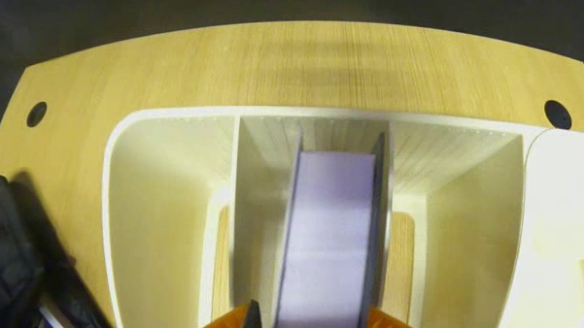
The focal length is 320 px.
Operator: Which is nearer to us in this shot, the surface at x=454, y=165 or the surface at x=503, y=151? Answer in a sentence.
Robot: Of the surface at x=454, y=165 and the surface at x=503, y=151, nearest the camera position is the surface at x=503, y=151.
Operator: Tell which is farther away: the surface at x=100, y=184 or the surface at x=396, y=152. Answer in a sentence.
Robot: Between the surface at x=100, y=184 and the surface at x=396, y=152, the greater distance from the camera belongs to the surface at x=100, y=184.
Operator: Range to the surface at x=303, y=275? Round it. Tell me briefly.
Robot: The surface at x=303, y=275 sits 13cm from the camera.
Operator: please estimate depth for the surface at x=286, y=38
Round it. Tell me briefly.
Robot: The surface at x=286, y=38 appears at a camera distance of 41cm.
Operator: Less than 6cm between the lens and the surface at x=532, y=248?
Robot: No.
